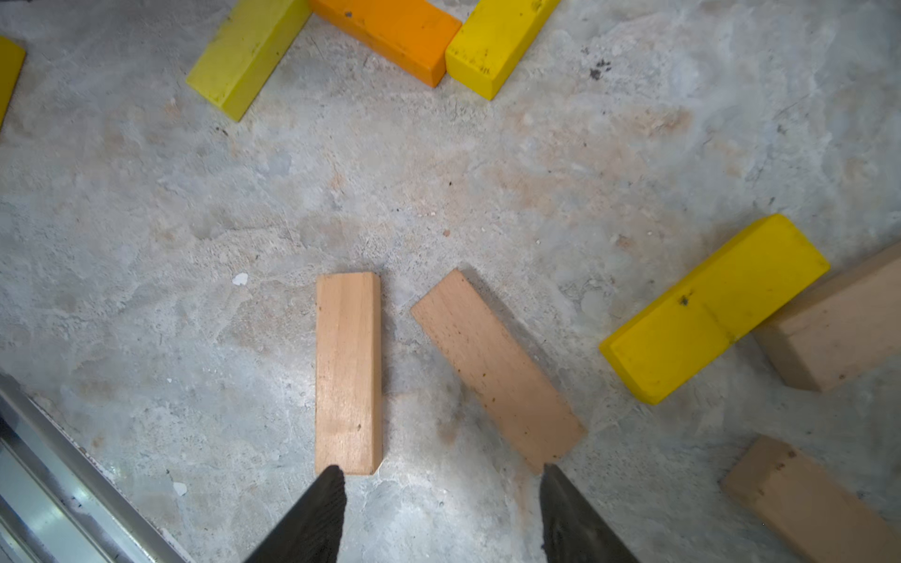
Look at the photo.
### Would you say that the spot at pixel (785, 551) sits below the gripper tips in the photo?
Yes.

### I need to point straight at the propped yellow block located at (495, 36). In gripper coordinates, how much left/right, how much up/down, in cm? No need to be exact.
The in-plane displacement from the gripper axis to the propped yellow block located at (495, 36) amounts to 3 cm to the right and 13 cm up.

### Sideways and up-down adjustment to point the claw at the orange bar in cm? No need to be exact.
The move is 2 cm to the left and 13 cm up.

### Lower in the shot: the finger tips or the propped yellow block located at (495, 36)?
The finger tips are lower in the shot.

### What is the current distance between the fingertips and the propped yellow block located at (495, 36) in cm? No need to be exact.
That's about 19 cm.

